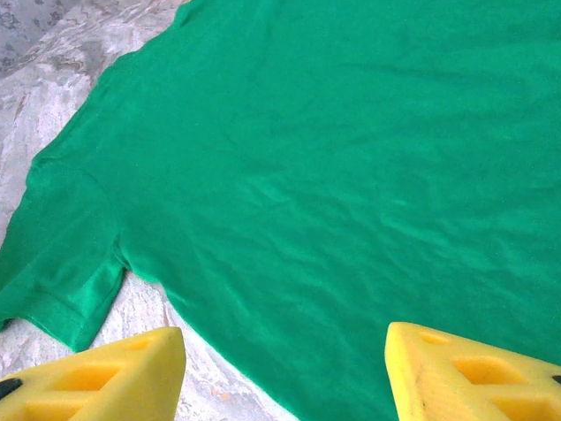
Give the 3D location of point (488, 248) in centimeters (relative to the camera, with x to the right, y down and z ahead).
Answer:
(11.5, 2.1, 18.8)

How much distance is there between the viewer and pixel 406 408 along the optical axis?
0.266ft

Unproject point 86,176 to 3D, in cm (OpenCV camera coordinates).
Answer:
(-18.1, -3.2, 31.9)

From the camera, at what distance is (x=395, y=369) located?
88mm

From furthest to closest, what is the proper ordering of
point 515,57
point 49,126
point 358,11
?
point 49,126 > point 358,11 > point 515,57

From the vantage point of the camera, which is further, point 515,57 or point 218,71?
point 218,71

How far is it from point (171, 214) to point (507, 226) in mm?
224

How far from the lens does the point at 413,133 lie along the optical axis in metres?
0.237

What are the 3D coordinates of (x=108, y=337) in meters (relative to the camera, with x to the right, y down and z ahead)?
(-0.120, 0.089, 0.239)

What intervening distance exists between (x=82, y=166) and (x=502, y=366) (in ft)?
1.165

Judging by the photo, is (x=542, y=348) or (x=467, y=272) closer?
(x=542, y=348)

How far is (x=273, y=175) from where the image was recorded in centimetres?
25.4

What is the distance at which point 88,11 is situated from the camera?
20.21 inches

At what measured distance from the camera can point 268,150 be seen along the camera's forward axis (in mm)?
267

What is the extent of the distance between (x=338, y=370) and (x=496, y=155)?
6.28 inches

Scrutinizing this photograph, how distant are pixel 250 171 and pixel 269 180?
20 mm

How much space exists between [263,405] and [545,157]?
21.6cm

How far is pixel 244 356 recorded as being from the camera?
202 mm

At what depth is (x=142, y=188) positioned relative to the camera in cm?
28.9

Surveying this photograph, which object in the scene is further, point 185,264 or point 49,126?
point 49,126

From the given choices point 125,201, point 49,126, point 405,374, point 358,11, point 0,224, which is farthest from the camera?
point 49,126

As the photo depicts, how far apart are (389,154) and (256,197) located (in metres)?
0.097

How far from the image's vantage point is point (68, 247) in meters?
0.284
